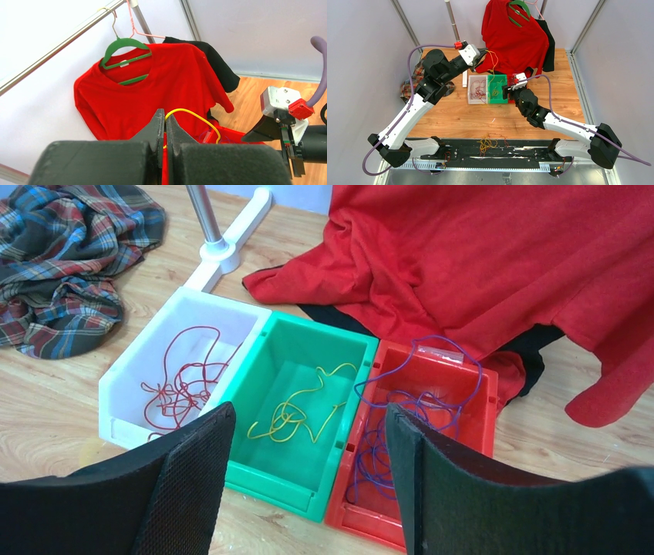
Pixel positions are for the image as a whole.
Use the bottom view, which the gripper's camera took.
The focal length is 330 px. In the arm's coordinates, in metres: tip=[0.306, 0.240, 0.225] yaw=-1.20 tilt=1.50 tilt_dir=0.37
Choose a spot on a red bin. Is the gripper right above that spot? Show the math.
Red bin: pixel (487, 418)
Where the gripper would land: (317, 505)
Offset right in the picture ≈ 0.151 m
Offset up in the picture ≈ 0.067 m
Picture right, in the arm's axes = (cos(yaw), sin(yaw)) = (cos(-1.20), sin(-1.20)) = (0.362, -0.932)
Picture up, in the arm's axes = (-sin(yaw), cos(yaw)) = (0.932, 0.362)
Move = offset right × picture right + offset up × picture up = 0.151 × (0.362, -0.932) + 0.067 × (0.932, 0.362) = (0.117, -0.116) m
New position = tip + move = (0.306, 0.240) + (0.117, -0.116) = (0.423, 0.124) m
Distance to move = √(0.117² + (-0.116)²) = 0.165 m
Lined up (within 0.02 m)? 0.165 ≥ 0.02, so no
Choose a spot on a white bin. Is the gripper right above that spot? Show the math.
White bin: pixel (227, 316)
Where the gripper would land: (317, 505)
Offset right in the picture ≈ -0.105 m
Offset up in the picture ≈ 0.197 m
Picture right, in the arm's axes = (cos(yaw), sin(yaw)) = (cos(-1.20), sin(-1.20)) = (0.362, -0.932)
Picture up, in the arm's axes = (-sin(yaw), cos(yaw)) = (0.932, 0.362)
Move = offset right × picture right + offset up × picture up = -0.105 × (0.362, -0.932) + 0.197 × (0.932, 0.362) = (0.146, 0.169) m
New position = tip + move = (0.306, 0.240) + (0.146, 0.169) = (0.452, 0.409) m
Distance to move = √(0.146² + 0.169²) = 0.223 m
Lined up (within 0.02 m)? 0.223 ≥ 0.02, so no
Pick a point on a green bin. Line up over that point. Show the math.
Green bin: pixel (323, 340)
Where the gripper would land: (317, 505)
Offset right in the picture ≈ 0.005 m
Offset up in the picture ≈ 0.164 m
Picture right, in the arm's axes = (cos(yaw), sin(yaw)) = (cos(-1.20), sin(-1.20)) = (0.362, -0.932)
Picture up, in the arm's axes = (-sin(yaw), cos(yaw)) = (0.932, 0.362)
Move = offset right × picture right + offset up × picture up = 0.005 × (0.362, -0.932) + 0.164 × (0.932, 0.362) = (0.155, 0.055) m
New position = tip + move = (0.306, 0.240) + (0.155, 0.055) = (0.461, 0.295) m
Distance to move = √(0.155² + 0.055²) = 0.164 m
Lined up before moving (within 0.02 m)? 0.164 ≥ 0.02, so no
